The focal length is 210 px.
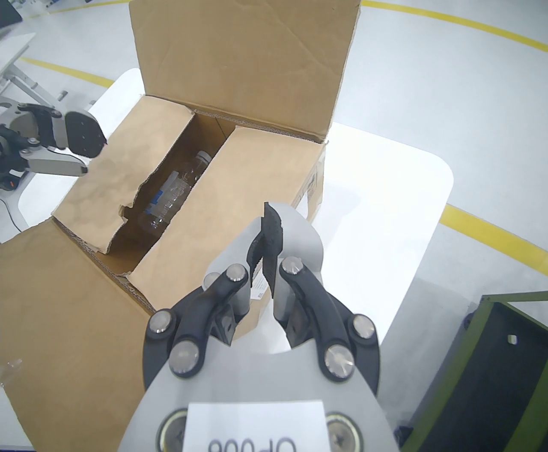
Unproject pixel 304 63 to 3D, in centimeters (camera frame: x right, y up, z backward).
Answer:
(3.8, 14.7, -18.4)

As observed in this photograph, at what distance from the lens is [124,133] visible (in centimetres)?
30.0

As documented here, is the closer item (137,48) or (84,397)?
(84,397)

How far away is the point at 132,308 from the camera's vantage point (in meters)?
0.20

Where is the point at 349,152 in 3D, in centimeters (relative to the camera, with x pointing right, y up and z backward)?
(16.0, 12.7, -37.5)

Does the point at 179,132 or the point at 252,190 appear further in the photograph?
the point at 179,132

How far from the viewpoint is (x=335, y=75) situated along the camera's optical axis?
177 millimetres

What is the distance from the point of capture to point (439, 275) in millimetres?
775

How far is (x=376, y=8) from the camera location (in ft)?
4.45

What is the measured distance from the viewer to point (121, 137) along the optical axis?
0.30m

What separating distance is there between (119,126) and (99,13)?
423.8cm

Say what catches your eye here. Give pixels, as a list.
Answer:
- clear bottle (171,194)

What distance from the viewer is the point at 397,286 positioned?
0.29 m

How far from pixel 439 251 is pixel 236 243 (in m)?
1.02

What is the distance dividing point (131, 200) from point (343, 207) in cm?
31.5

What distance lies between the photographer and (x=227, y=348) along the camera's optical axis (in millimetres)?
61

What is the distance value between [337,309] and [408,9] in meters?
2.22

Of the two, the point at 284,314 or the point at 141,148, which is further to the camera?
the point at 141,148
